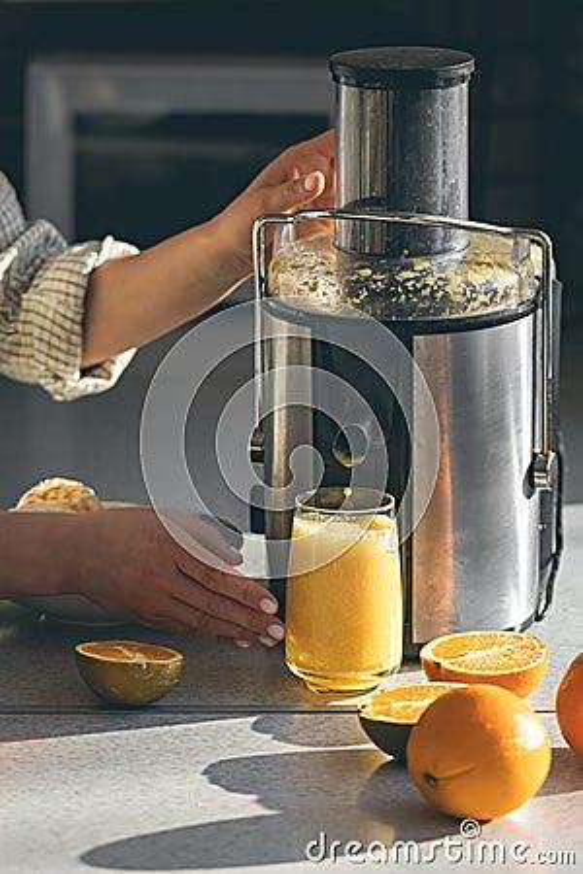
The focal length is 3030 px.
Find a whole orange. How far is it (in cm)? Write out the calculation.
Position in the image: (479, 752)
Opposite edges: (407, 760), (548, 744)
Size in pixels = √((548 − 407)² + (760 − 744)²) = 142 px
Real size ≈ 7.8 cm
Depth = focal length × real size / size in pixels = 3030 × 7.8 / 142 = 166.4 cm
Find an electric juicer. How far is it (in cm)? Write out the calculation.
Position in the image: (412, 350)
Opposite edges: (366, 53), (459, 630)
Size in pixels = √((459 − 366)² + (630 − 53)²) = 584 px
Real size ≈ 36.4 cm
Depth = focal length × real size / size in pixels = 3030 × 36.4 / 584 = 188.9 cm
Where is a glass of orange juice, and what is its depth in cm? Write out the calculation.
Position in the image: (344, 591)
Opposite edges: (342, 692), (344, 488)
Size in pixels = √((344 − 342)² + (692 − 488)²) = 204 px
Real size ≈ 12.4 cm
Depth = focal length × real size / size in pixels = 3030 × 12.4 / 204 = 184.2 cm
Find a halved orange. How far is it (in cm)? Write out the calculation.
Position in the image: (486, 659)
Opposite edges: (420, 655), (547, 663)
Size in pixels = √((547 − 420)² + (663 − 655)²) = 127 px
Real size ≈ 7.7 cm
Depth = focal length × real size / size in pixels = 3030 × 7.7 / 127 = 183.7 cm
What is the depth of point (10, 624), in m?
1.975
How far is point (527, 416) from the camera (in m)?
1.926
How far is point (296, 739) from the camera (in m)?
1.794
